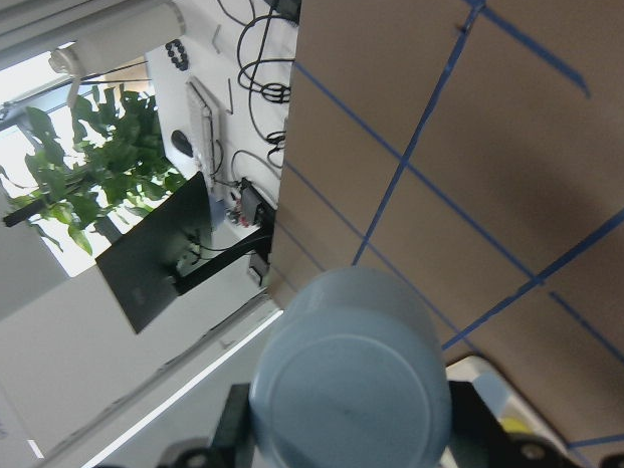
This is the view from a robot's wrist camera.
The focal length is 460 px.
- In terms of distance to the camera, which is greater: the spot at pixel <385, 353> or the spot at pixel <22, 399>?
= spot at pixel <22, 399>
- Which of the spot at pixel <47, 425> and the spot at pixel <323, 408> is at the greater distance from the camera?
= spot at pixel <47, 425>
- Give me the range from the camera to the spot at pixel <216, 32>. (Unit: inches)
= 42
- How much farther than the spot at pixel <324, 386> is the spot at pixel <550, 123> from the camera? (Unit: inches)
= 13
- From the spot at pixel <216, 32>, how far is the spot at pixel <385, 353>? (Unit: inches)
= 42
